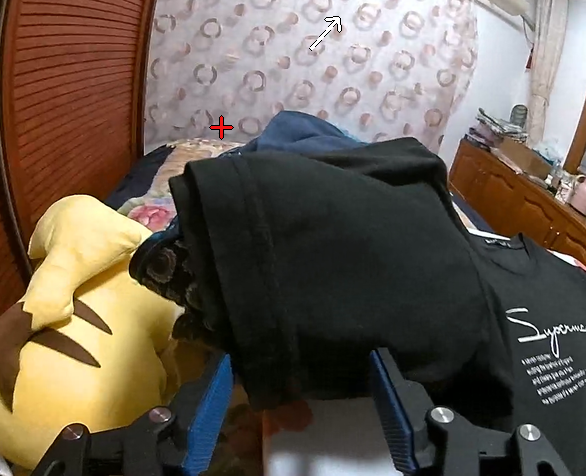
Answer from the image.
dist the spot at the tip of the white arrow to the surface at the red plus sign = 1.11m
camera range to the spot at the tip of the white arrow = 1.68m
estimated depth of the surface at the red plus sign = 2.04m
